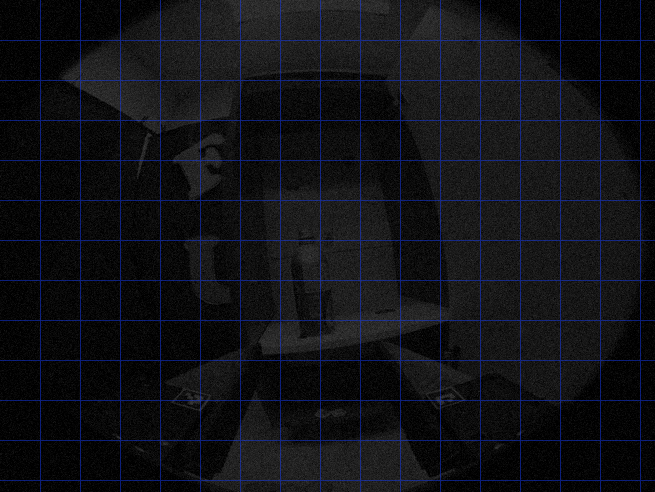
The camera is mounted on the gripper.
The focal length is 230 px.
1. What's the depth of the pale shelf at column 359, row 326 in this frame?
35.6 cm
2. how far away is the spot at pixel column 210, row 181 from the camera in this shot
78.8 cm
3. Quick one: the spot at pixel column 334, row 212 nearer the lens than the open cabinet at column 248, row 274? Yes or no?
No
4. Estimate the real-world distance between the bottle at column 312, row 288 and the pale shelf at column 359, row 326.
11.7 cm
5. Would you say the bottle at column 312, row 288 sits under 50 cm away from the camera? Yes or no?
Yes
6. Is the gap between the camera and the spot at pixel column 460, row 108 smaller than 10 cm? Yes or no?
No
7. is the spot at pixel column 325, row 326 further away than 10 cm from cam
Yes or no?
Yes
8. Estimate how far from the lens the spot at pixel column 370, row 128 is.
58.4 cm
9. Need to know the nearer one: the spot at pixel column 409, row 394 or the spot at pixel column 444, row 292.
The spot at pixel column 409, row 394
